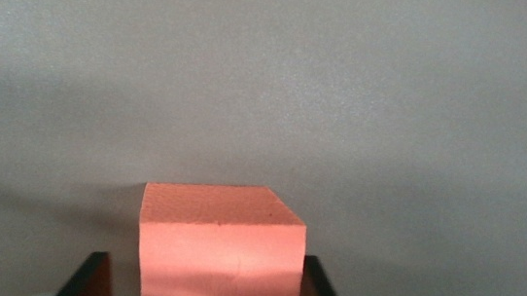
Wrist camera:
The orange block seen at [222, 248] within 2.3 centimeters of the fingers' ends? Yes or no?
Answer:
no
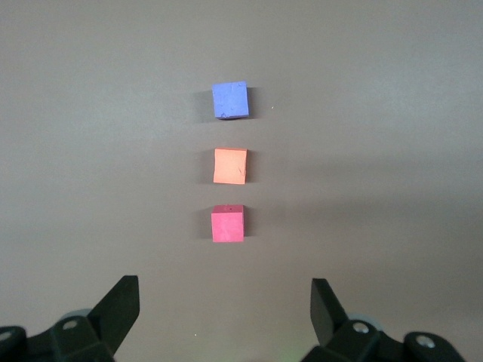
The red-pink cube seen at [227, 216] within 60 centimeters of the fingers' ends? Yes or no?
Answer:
yes
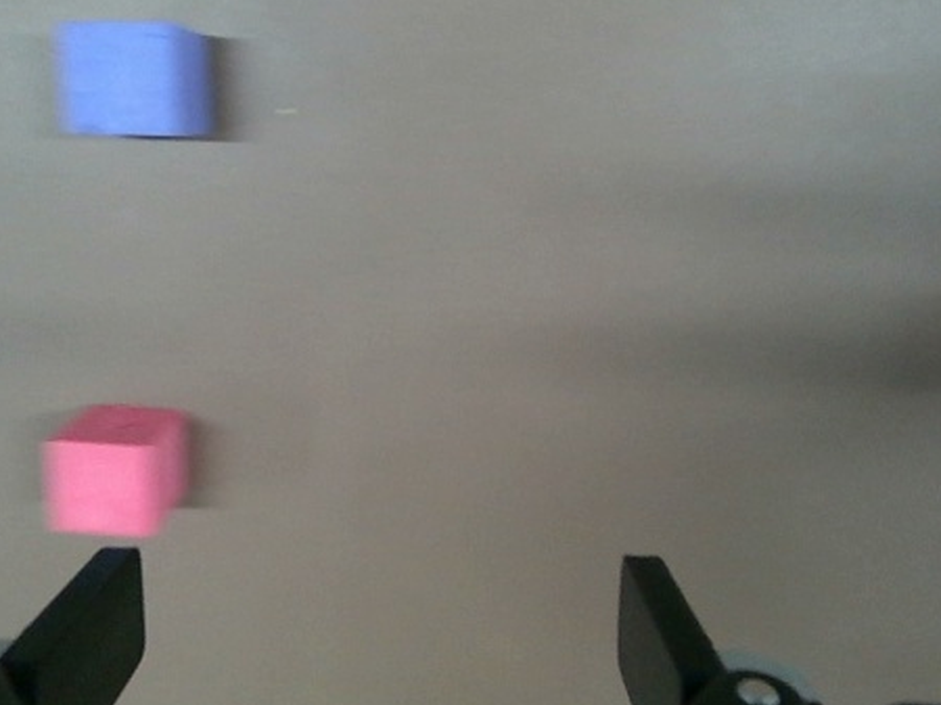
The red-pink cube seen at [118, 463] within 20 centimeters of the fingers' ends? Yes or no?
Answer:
no
